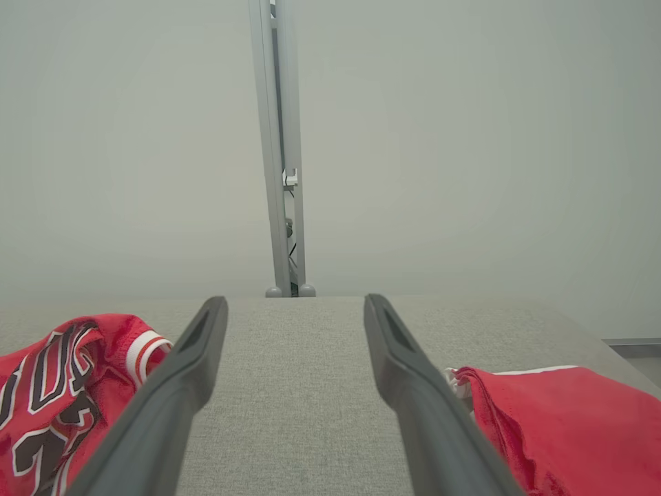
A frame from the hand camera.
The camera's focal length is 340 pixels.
(1) Depth of the spot at pixel (x=321, y=151) from the viewer?
1) 67.5 centimetres 2) 119.6 centimetres
Solution: 1
(2) Depth of the spot at pixel (x=237, y=262) from the viewer?
1) 143.1 centimetres 2) 74.0 centimetres
Solution: 2
(3) Depth of the spot at pixel (x=626, y=411) from the viewer?
1) 23.4 centimetres 2) 46.9 centimetres
Solution: 1
(4) Depth of the spot at pixel (x=168, y=219) from the viewer?
1) 33.6 centimetres 2) 69.1 centimetres
Solution: 2
(5) Depth of the spot at pixel (x=550, y=458) from the viewer?
1) 18.5 centimetres 2) 9.9 centimetres
Solution: 1
(6) Depth of the spot at pixel (x=425, y=239) from the viewer?
1) 362.4 centimetres 2) 75.0 centimetres 3) 796.6 centimetres 4) 164.9 centimetres
Solution: 2
